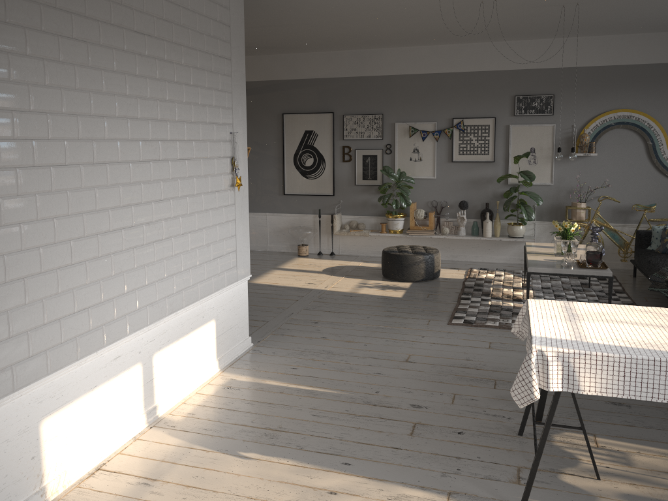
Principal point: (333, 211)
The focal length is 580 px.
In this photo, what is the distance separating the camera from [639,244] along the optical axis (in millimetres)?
6909

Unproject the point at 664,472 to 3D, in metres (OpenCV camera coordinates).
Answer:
(1.65, 1.31, 2.89)

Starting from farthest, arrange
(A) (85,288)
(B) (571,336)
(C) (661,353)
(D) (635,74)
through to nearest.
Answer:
(D) (635,74)
(A) (85,288)
(B) (571,336)
(C) (661,353)

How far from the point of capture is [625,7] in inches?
229

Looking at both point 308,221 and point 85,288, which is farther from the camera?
point 308,221

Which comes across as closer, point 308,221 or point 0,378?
point 0,378

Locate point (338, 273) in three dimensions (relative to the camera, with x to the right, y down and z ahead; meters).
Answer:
(0.05, 0.80, 7.44)

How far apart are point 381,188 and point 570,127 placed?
8.52 ft

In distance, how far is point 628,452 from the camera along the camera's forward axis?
308cm

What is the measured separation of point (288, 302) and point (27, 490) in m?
3.62

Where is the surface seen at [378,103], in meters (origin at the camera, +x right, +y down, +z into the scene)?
(0.63, -1.55, 8.29)

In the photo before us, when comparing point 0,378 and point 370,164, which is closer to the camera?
point 0,378

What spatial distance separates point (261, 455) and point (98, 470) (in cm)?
82

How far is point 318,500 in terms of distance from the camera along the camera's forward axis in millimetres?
2682

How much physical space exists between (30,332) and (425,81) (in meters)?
6.53

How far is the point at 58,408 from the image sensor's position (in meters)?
2.76

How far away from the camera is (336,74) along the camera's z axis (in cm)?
843

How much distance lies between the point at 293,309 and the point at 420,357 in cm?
171

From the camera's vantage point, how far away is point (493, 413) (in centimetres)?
354

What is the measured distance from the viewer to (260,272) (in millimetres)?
7522

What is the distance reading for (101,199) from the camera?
297cm

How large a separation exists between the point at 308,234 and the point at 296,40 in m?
2.72

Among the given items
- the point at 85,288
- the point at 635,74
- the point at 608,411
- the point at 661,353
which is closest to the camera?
the point at 661,353
